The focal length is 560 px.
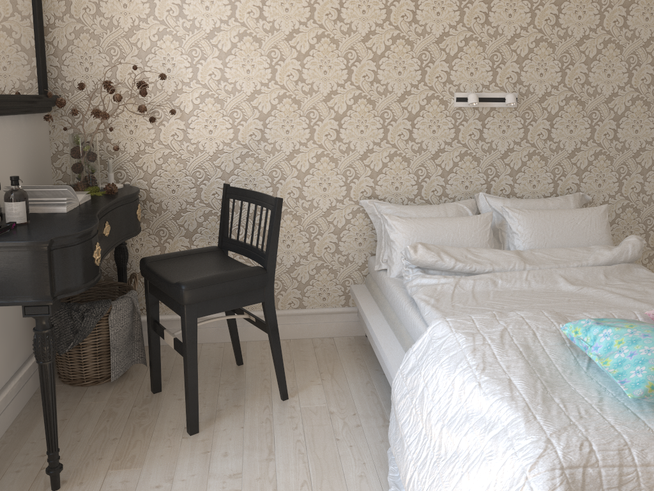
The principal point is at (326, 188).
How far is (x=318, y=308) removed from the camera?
293 cm

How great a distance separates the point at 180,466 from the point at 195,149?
4.60 ft

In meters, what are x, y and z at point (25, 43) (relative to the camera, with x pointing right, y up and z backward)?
(-1.26, 0.61, -2.36)

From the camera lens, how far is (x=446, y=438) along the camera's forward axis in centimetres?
148

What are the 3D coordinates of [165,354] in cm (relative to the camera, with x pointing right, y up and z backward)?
(-79, -81, -275)

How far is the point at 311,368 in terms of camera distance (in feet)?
8.56

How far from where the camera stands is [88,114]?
264cm

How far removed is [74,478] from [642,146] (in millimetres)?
3018

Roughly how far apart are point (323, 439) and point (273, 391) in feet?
1.32

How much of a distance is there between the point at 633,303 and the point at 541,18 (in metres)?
1.49

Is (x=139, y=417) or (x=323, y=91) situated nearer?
(x=139, y=417)

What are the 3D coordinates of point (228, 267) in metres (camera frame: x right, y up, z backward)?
(-0.39, -0.31, -2.24)

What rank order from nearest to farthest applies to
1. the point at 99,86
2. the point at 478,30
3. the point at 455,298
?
1. the point at 455,298
2. the point at 99,86
3. the point at 478,30

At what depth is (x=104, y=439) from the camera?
206cm

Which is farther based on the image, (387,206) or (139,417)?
(387,206)

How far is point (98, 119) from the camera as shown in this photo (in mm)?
2648

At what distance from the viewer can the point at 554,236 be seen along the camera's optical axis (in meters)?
2.65

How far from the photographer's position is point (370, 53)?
276 centimetres

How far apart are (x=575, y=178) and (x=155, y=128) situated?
7.13 ft

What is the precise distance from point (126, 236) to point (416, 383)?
1.39 meters

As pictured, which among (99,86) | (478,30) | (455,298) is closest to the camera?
(455,298)

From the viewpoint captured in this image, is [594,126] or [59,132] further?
[594,126]

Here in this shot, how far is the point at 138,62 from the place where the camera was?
263cm
